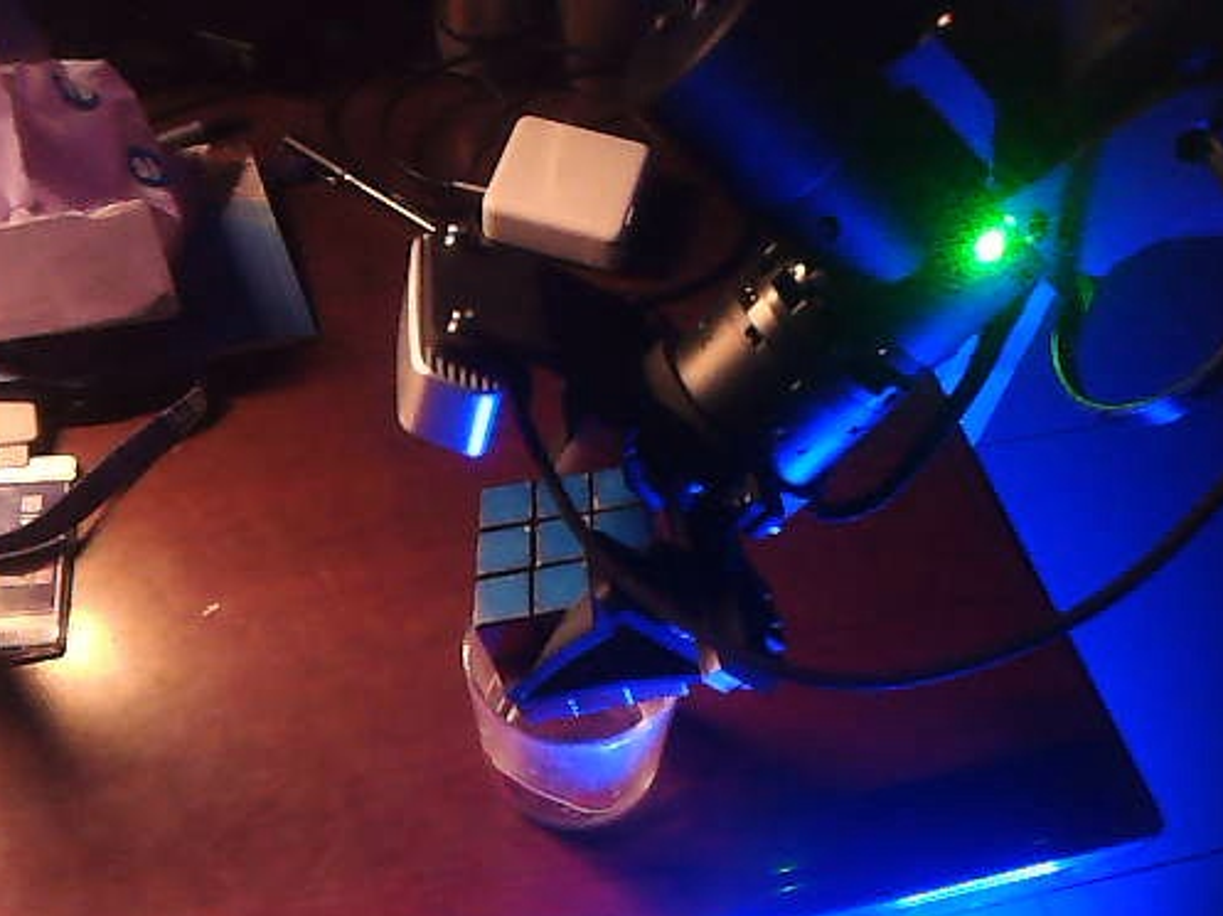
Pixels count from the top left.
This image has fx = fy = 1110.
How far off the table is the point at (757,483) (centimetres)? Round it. roughly 19 centimetres
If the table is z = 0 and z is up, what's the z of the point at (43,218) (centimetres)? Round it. roughly 9 centimetres
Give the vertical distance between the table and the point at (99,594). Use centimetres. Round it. roughly 0 centimetres
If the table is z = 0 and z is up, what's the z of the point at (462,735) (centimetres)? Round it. roughly 0 centimetres
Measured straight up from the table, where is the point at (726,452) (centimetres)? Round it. roughly 20 centimetres
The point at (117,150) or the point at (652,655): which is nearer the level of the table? the point at (117,150)
